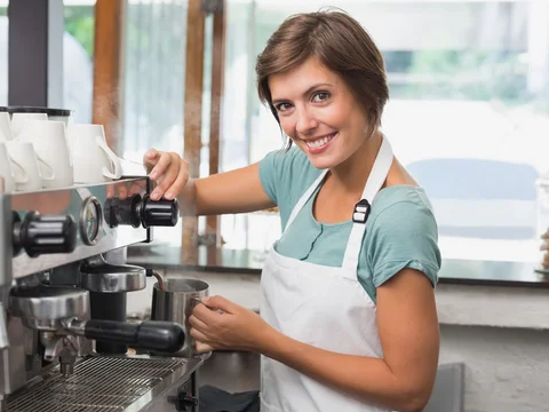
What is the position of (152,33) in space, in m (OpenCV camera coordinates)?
(-0.40, -0.57, 2.74)

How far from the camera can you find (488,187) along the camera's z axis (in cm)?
292

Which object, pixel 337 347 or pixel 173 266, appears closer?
pixel 337 347

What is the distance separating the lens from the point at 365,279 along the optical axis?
1324 millimetres

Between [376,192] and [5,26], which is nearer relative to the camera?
[376,192]

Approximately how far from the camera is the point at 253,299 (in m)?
2.12

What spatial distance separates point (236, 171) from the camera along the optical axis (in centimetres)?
170

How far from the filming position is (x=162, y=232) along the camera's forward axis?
2673 millimetres

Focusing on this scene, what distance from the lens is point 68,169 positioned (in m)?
1.05

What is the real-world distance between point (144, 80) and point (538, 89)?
4.53 ft

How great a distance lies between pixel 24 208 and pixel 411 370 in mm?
670

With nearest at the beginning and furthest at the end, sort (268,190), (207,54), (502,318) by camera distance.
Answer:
(268,190), (502,318), (207,54)

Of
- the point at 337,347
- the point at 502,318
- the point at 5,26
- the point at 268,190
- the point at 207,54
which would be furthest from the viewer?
the point at 5,26

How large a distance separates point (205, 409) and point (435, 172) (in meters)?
1.73

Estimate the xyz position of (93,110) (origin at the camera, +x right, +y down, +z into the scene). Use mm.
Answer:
(-568, -299, 2620)

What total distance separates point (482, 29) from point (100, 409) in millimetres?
2459

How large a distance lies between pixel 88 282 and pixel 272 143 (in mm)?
1933

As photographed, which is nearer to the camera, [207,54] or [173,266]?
[173,266]

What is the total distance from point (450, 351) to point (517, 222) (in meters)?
0.99

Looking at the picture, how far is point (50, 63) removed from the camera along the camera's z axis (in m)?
2.25

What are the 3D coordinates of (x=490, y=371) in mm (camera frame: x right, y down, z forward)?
(537, 412, 2068)

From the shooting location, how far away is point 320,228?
55.9 inches

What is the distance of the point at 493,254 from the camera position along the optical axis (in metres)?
2.83
